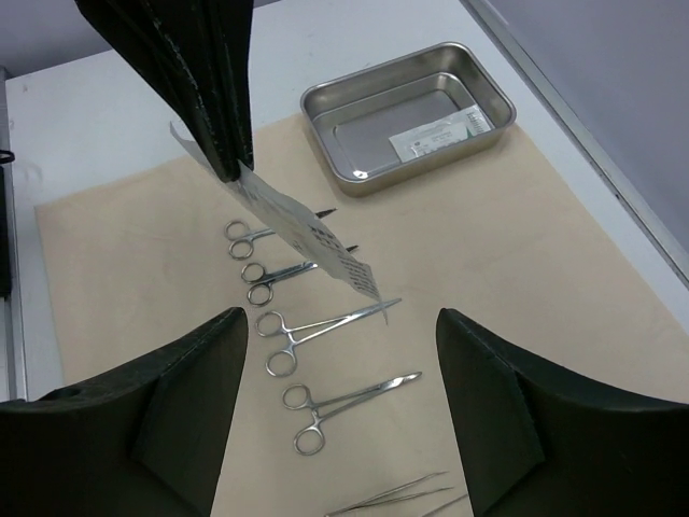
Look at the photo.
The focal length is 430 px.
The distance from the camera to the hanging packet located at (312, 237) is 0.14 m.
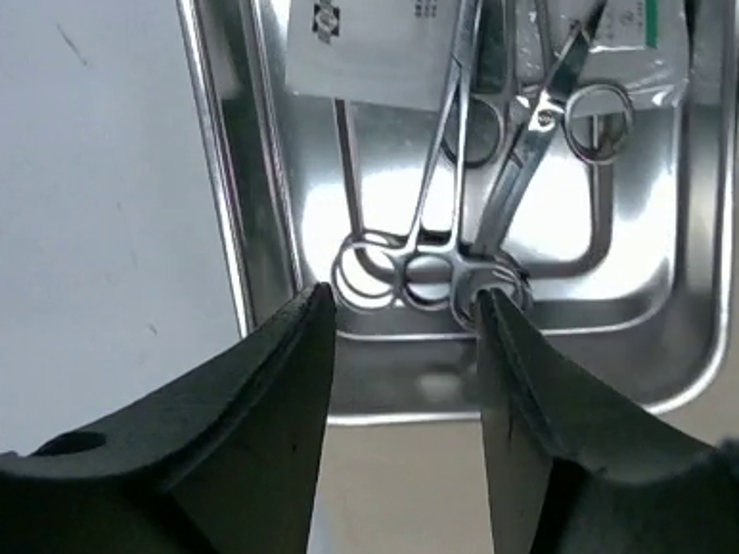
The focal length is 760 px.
The distance from the camera to the steel tray located at (230, 131) is 0.23 m.
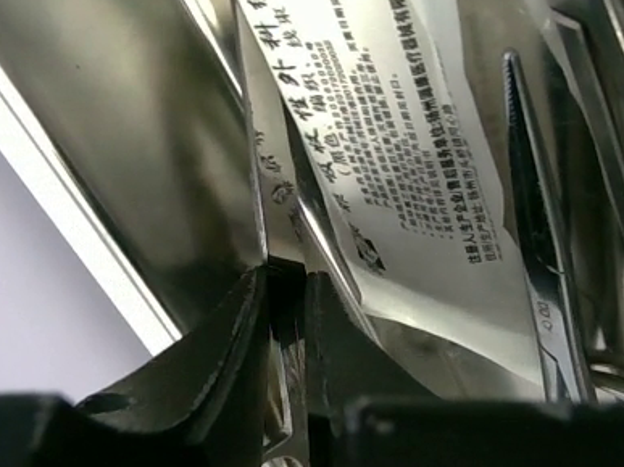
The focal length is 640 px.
The distance from the camera to point (331, 181) is 0.13 m.
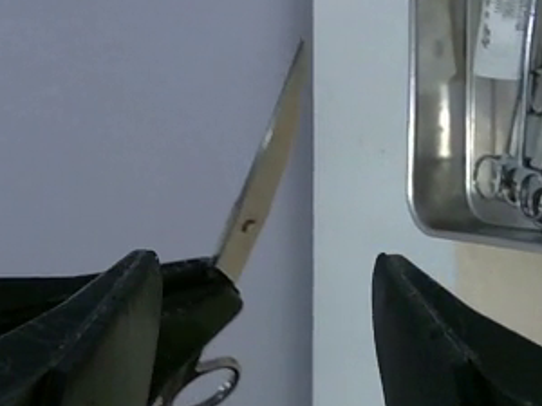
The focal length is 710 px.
The distance from the camera to point (266, 332) is 0.75 m.
